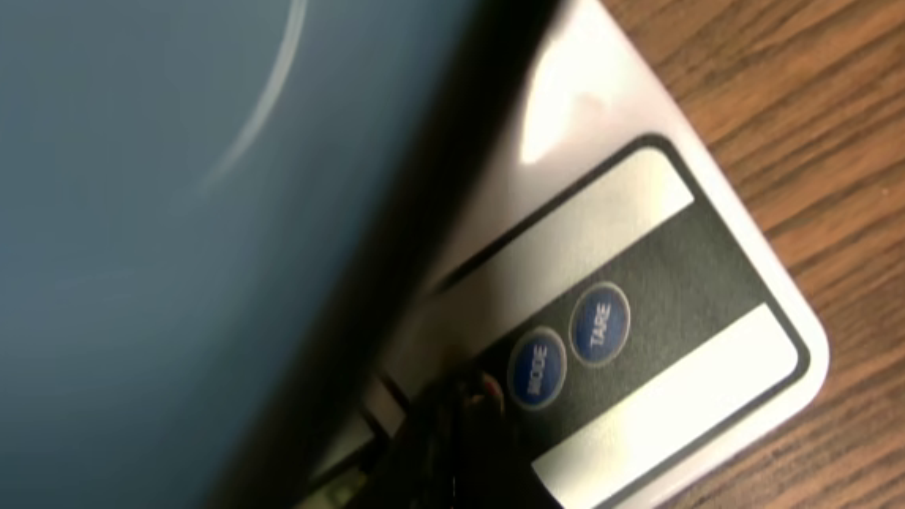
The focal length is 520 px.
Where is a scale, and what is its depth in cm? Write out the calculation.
Position in the image: (615, 297)
Opposite edges: (449, 245), (786, 420)
Size in pixels = sqrt((786 - 449)**2 + (420 - 245)**2) = 380 px
Actual size ~ 7.3 cm
Distance = focal length * actual size / size in pixels = 520 * 7.3 / 380 = 10.0 cm
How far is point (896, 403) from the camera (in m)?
0.109
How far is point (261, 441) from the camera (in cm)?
10.7
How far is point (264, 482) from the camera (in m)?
0.106
